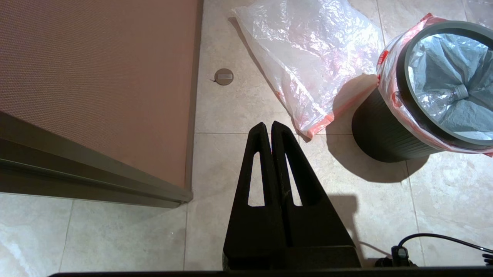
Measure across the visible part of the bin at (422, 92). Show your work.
True size ~ 28.0 cm
Opposite edges: (422, 29), (422, 156)
Size in the image = 156 - 29 = 127 px
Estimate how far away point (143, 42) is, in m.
0.34
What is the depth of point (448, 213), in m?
0.68
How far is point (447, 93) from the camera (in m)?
0.59
